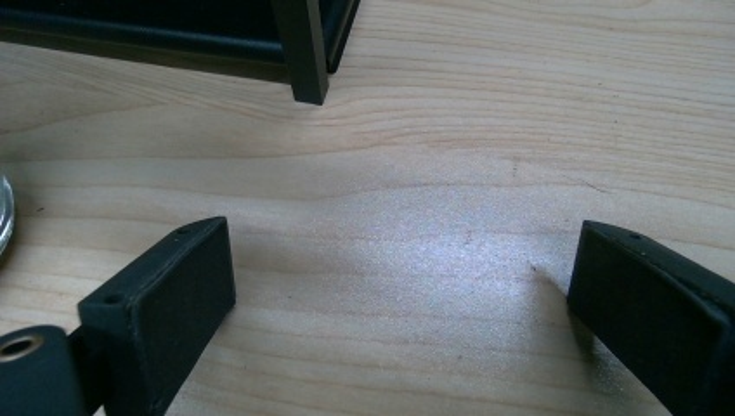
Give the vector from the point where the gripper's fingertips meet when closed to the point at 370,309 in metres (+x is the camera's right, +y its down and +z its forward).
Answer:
(-0.008, 0.028, 0.015)

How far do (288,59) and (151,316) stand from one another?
10.6cm

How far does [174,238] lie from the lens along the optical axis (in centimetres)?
8.2

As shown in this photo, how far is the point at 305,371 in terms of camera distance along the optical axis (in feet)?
0.398

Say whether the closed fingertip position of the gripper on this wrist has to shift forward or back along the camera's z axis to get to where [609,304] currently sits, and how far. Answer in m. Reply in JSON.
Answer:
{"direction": "back", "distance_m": 0.029}

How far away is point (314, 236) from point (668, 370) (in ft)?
0.339

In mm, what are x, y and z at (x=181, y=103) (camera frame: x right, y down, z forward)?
(-80, -45, 162)

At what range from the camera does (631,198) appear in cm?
13.9

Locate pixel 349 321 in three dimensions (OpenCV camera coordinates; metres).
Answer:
(-0.006, 0.038, 0.126)

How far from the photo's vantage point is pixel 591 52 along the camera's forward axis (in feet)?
0.540

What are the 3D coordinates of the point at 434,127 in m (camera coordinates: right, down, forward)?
(0.027, -0.032, 0.153)

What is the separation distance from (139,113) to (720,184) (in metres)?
0.233

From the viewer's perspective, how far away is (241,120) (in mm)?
158

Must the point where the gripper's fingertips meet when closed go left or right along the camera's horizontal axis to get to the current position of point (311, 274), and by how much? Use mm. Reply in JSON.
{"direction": "left", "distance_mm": 28}

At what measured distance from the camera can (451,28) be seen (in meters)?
0.172

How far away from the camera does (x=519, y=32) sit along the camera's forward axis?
6.70 inches

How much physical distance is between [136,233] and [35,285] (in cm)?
3.8

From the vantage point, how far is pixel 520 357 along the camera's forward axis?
12.1 centimetres

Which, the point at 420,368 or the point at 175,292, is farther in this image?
the point at 420,368

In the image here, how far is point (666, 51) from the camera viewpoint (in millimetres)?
164

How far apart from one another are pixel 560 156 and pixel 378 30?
97mm

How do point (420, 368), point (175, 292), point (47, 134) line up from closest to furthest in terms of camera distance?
1. point (175, 292)
2. point (420, 368)
3. point (47, 134)

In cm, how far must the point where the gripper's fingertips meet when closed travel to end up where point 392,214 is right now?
2.8

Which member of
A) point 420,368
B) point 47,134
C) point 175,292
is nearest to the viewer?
point 175,292

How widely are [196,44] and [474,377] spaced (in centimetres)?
16.5

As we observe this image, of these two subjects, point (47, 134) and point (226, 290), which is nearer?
point (226, 290)
